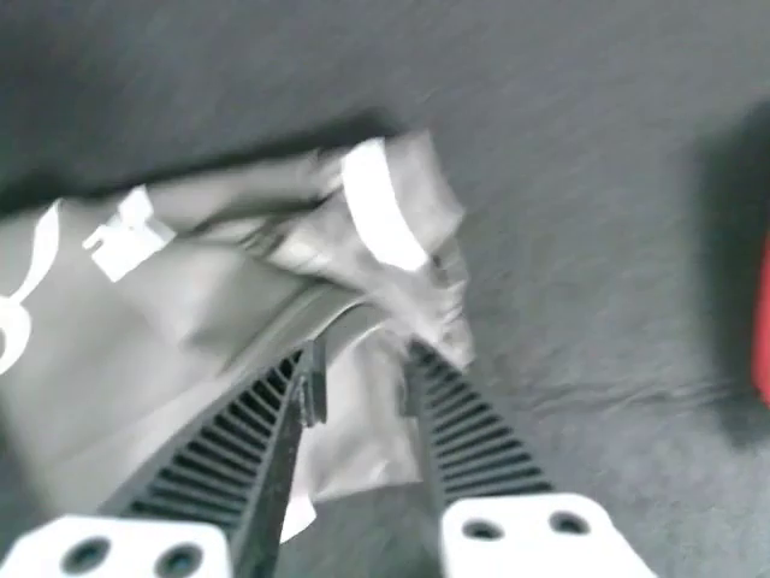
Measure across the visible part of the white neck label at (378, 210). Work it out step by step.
True size: about 1.9 cm
Endpoints: (353, 221), (398, 203)
Apparent size = sqrt((398 - 353)^2 + (221 - 203)^2) = 48 px
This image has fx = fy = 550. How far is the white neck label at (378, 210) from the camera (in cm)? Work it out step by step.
Distance = focal length * true size / apparent size = 550 * 1.9 / 48 = 21.8 cm
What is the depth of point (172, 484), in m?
0.083
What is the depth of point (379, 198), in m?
0.209
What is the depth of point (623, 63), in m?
0.218
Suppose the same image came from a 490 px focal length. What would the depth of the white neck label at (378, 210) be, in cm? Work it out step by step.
Distance = focal length * true size / apparent size = 490 * 1.9 / 48 = 19.4 cm
